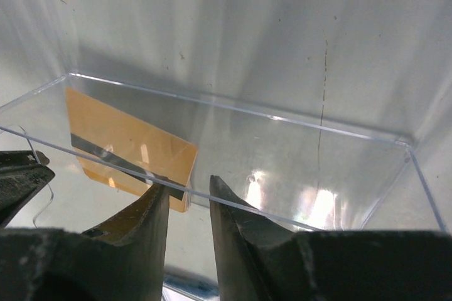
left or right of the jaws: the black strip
left
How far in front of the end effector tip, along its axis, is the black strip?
about 33 mm
